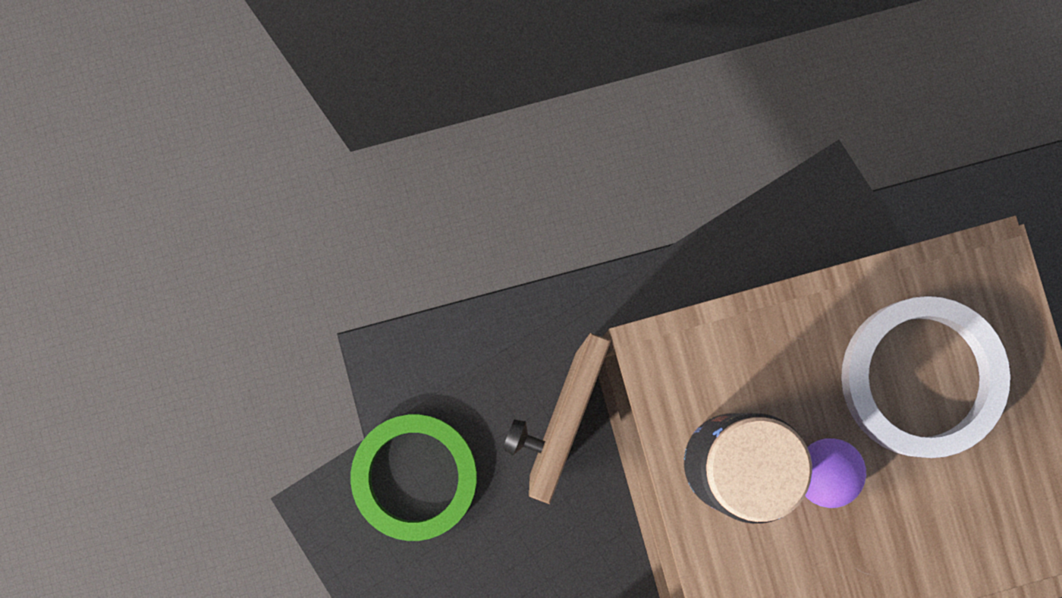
Which is the closer of the two, pixel 359,346 or the ball at 835,473?
the ball at 835,473
Quick one: pixel 164,571 nearer the lens than the jar at 748,466? (yes/no)
no
Which of these is closer to the viewer: pixel 739,495 or pixel 667,371?
pixel 739,495
Could you estimate how far pixel 718,292 is from the camera? No need to be exact.
138 cm
Kindly provide the distance between the ball at 835,473 and the jar at 748,466. No need to be exact.
11 cm
Please determine how far apart pixel 809,351 and pixel 739,495 are. No need to be exact.
17 cm
Is pixel 817,483 nearer than 200 cm to the camera or not? (yes/no)
yes
